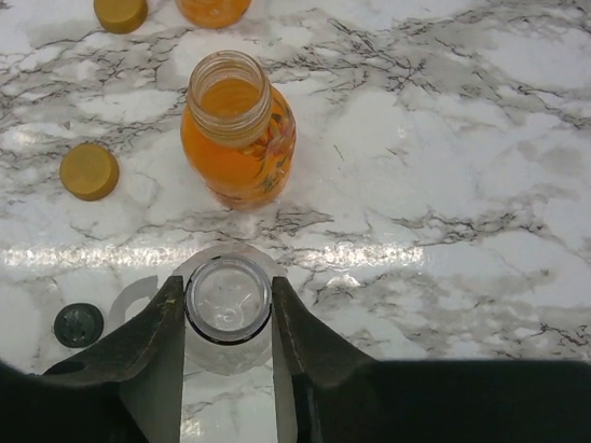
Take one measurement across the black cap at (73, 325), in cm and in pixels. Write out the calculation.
Physical size ≈ 3.2 cm
Edges: (54, 325), (102, 325)
Size in pixels = 102 - 54 = 48 px
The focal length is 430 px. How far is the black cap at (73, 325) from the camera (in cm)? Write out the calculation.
Distance = focal length * physical size / size in pixels = 430 * 3.2 / 48 = 28.7 cm
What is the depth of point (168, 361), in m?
0.111
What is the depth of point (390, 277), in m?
0.282
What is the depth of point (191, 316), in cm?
13.6
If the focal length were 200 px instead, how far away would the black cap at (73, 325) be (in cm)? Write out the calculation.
Distance = focal length * physical size / size in pixels = 200 * 3.2 / 48 = 13.3 cm
